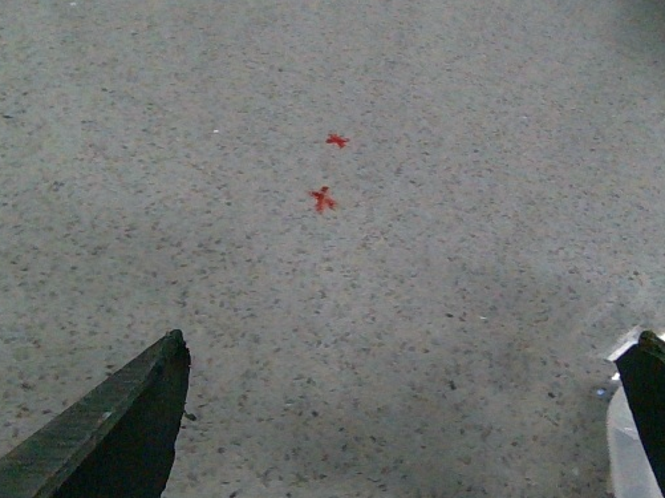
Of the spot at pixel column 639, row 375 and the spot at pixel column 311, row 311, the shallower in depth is the spot at pixel column 639, row 375.
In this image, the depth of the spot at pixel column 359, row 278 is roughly 0.245 m.
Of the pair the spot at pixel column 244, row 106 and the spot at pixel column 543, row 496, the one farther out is the spot at pixel column 244, row 106.
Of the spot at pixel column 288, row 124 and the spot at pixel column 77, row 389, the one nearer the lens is the spot at pixel column 77, row 389.
